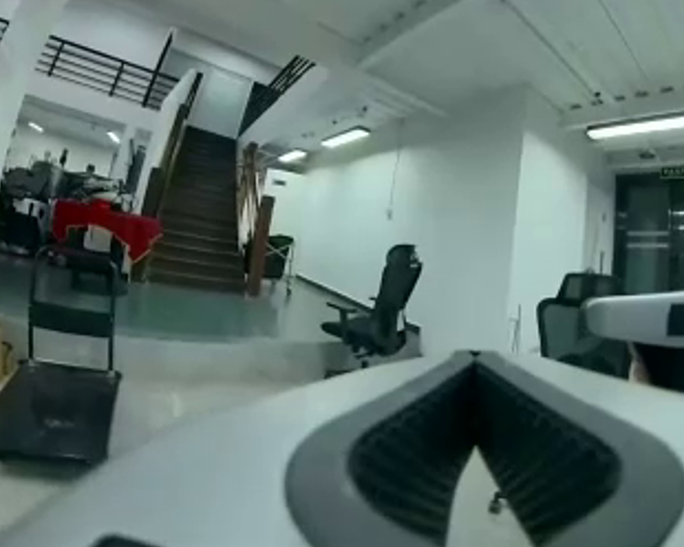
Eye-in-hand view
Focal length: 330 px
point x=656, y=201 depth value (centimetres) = 309
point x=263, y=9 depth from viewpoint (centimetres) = 220
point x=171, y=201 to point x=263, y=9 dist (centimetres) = 378
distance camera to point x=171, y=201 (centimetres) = 531
